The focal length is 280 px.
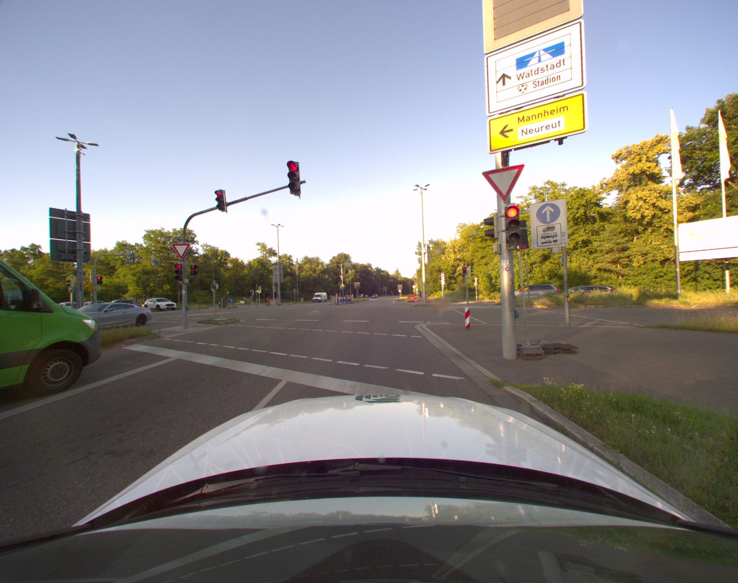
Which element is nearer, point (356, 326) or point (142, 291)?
point (356, 326)

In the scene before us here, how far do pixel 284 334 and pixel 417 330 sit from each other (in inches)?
194

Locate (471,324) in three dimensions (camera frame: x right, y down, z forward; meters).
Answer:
(4.00, 1.41, 11.31)

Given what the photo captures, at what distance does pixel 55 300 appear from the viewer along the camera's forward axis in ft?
14.5

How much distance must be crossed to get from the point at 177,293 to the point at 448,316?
2696 inches

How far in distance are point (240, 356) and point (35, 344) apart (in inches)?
128

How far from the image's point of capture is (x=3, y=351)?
3.78m

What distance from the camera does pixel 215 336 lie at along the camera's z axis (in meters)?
10.2

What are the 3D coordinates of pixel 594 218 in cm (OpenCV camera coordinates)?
(3401, -1089, 4257)

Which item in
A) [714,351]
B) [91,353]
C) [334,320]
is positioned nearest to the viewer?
[91,353]

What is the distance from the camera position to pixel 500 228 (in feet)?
19.6

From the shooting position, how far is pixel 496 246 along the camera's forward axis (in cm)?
596

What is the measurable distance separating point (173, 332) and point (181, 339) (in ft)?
8.23

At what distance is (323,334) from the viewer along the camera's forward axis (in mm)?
9907

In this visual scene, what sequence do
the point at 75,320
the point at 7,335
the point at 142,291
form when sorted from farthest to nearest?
the point at 142,291 > the point at 75,320 > the point at 7,335

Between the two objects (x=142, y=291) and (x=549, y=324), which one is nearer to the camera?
(x=549, y=324)

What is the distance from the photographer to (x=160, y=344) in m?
8.93

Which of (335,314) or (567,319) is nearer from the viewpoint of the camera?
(567,319)

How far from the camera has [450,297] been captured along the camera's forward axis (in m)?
50.9

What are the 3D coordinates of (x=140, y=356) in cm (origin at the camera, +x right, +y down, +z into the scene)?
(-593, 167, 701)

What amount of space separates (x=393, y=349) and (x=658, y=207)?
44.3m

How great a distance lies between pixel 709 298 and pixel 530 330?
13.8 m

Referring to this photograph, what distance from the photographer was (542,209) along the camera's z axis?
5445 mm
